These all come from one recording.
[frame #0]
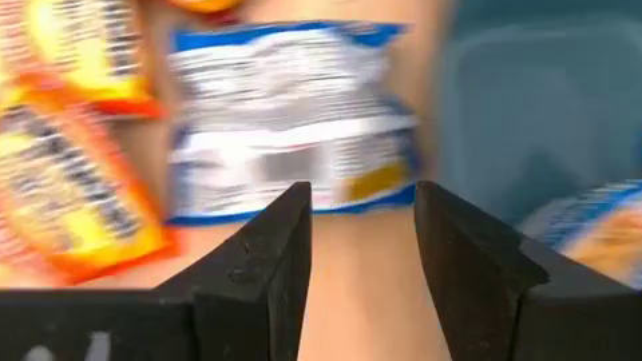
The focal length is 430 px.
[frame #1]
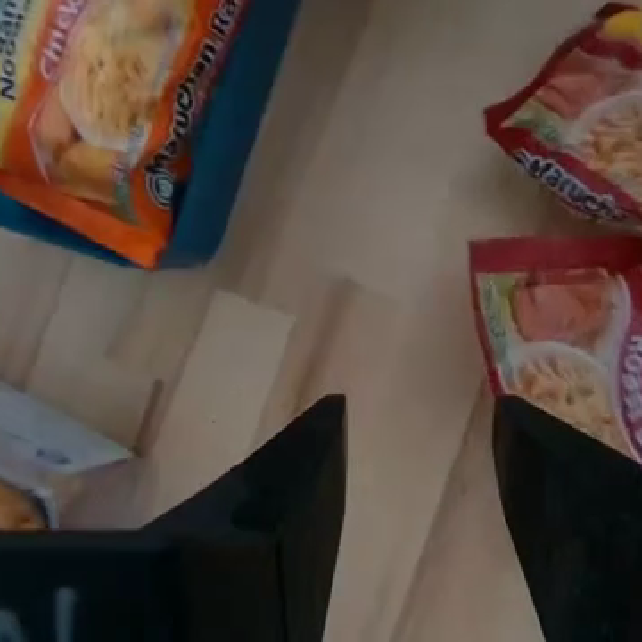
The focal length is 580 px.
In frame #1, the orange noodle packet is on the left.
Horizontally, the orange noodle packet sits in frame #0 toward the left.
